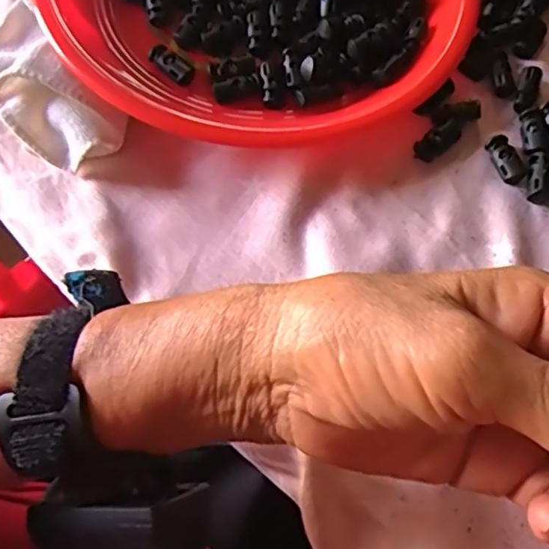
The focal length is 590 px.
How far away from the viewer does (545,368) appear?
0.503 feet

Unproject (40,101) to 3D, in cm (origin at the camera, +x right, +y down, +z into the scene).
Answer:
(-12.5, -9.3, 31.7)

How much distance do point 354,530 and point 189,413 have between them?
0.358 ft

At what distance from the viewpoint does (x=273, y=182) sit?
32.5 cm

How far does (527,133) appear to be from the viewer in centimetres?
32.2

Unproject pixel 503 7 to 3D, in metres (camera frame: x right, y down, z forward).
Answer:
(0.141, -0.164, 0.349)

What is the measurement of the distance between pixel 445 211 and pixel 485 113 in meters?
0.072

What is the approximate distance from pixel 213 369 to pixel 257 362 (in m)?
0.017

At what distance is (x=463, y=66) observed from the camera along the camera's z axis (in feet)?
1.129

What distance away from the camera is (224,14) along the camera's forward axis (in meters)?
0.344

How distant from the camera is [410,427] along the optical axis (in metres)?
0.163

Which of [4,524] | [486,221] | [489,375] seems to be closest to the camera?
[489,375]

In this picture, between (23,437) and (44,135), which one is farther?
(44,135)

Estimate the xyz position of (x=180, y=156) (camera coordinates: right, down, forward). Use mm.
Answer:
(-52, -67, 332)

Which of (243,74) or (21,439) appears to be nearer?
(21,439)

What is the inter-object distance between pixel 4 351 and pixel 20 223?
0.152 metres

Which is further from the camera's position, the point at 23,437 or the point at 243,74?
the point at 243,74

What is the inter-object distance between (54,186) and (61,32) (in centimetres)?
8.5

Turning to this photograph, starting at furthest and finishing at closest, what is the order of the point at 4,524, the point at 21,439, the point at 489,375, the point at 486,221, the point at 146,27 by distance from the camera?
the point at 146,27, the point at 486,221, the point at 4,524, the point at 21,439, the point at 489,375

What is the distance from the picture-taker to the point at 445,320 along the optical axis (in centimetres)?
15.7

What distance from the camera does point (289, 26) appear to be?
1.123 ft

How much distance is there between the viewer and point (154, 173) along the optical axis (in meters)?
0.333
